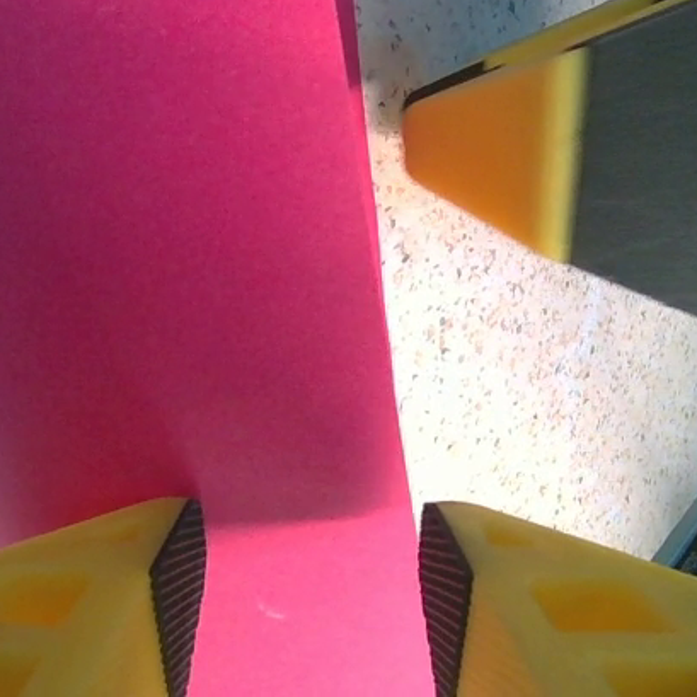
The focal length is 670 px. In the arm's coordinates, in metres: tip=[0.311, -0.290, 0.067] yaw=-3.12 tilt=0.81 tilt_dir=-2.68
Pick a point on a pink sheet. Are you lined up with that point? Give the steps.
Pink sheet: pixel (82, 82)
Spot straight below the gripper: (244, 493)
Gap right in the image ≈ -0.021 m
Gap up in the image ≈ 0.061 m
Image right, in the arm's axes = (cos(yaw), sin(yaw)) = (cos(-3.12), sin(-3.12)) = (-1.000, -0.022)
Image up, in the arm's axes = (-sin(yaw), cos(yaw)) = (0.022, -1.000)
Move = gap right * image right + gap up * image up = -0.021 * (-1.000, -0.022) + 0.061 * (0.022, -1.000) = (0.022, -0.061) m
Target = tip + move = (0.311, -0.290) + (0.022, -0.061) = (0.333, -0.351) m
Distance to move = sqrt(0.022^2 + (-0.061)^2) = 0.065 m
Lined up (within 0.02 m)? 0.065 >= 0.02, so no
